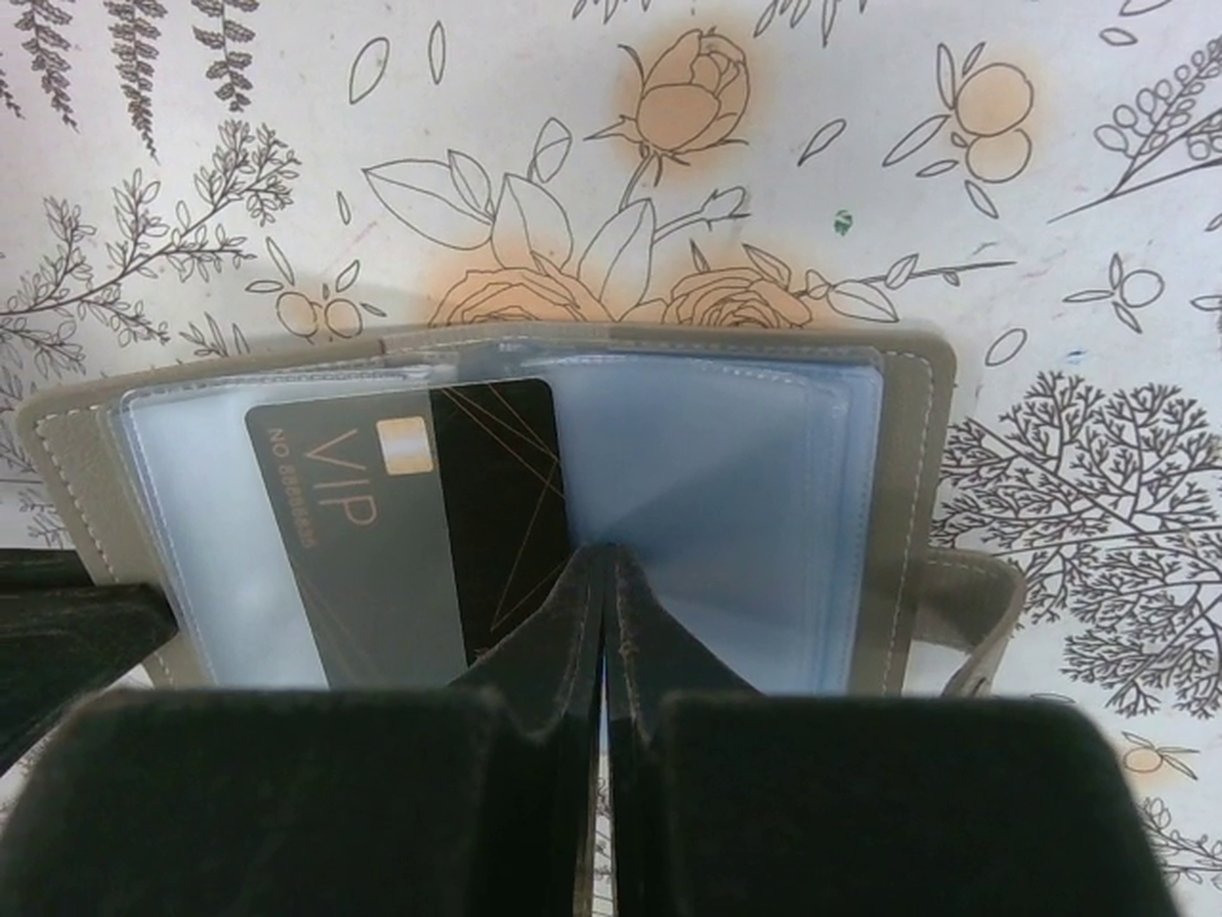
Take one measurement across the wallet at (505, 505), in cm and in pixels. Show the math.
Real size ≈ 15.3 cm
Edge pixels: (55, 499), (931, 512)
Size in pixels = √((931 - 55)² + (512 - 499)²) = 876 px
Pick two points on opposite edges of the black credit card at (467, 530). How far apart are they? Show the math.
Real size ≈ 5.3 cm
Edge pixels: (287, 552), (566, 519)
Size in pixels = √((566 - 287)² + (552 - 519)²) = 281 px
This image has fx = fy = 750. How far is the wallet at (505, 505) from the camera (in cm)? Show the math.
Distance = focal length · real size / size in pixels = 750 · 15.3 / 876 = 13.1 cm
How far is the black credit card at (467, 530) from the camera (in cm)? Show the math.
Distance = focal length · real size / size in pixels = 750 · 5.3 / 281 = 14.1 cm
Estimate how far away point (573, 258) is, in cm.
13.3
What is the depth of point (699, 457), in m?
0.134
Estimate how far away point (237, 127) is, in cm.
13.8
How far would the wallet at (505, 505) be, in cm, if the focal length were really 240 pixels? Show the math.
Distance = focal length · real size / size in pixels = 240 · 15.3 / 876 = 4.2 cm
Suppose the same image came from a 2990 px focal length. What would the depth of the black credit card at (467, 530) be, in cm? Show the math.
Distance = focal length · real size / size in pixels = 2990 · 5.3 / 281 = 56.4 cm
